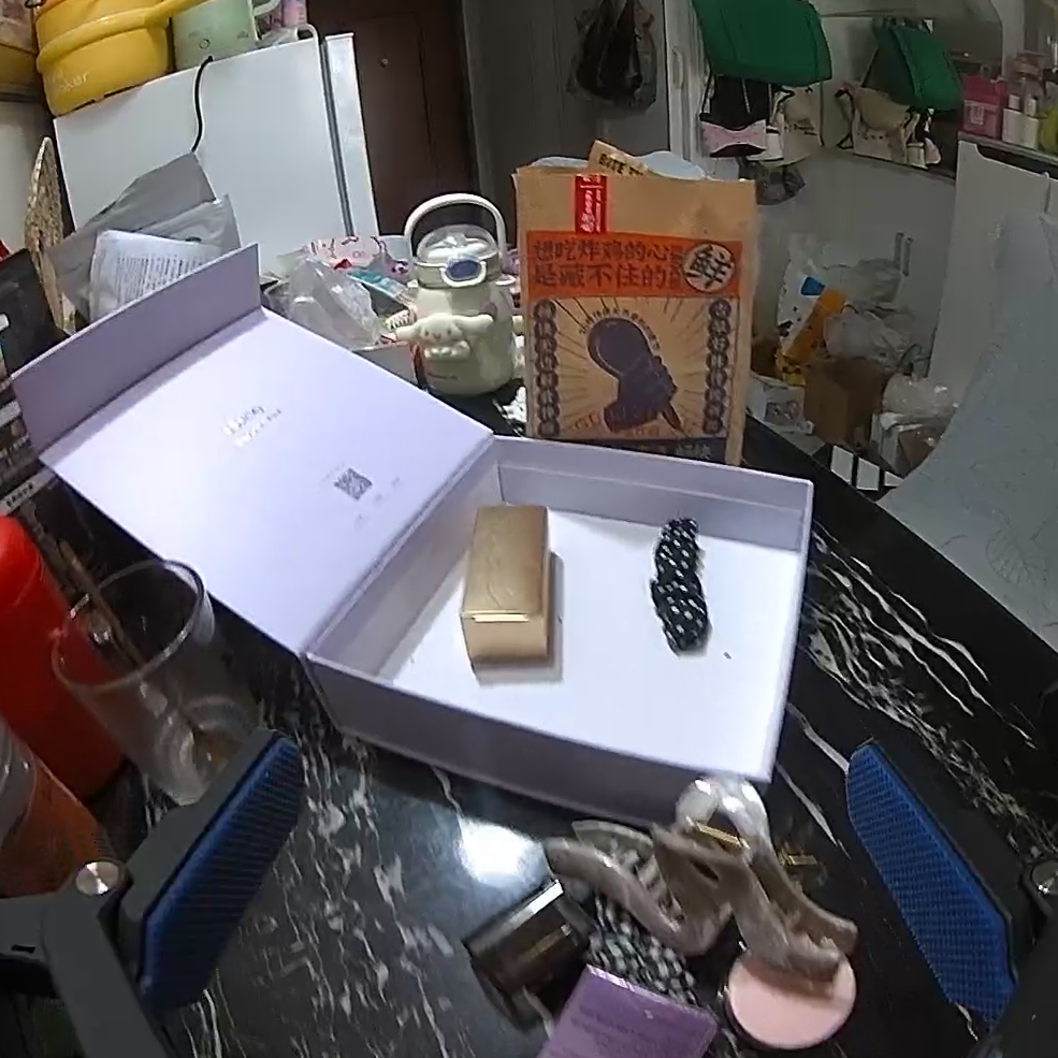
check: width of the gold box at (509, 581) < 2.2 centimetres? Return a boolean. false
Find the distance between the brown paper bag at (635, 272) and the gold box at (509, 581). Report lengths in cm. Roughly 20.7 centimetres.
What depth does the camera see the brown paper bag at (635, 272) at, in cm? That's 38.8 centimetres.
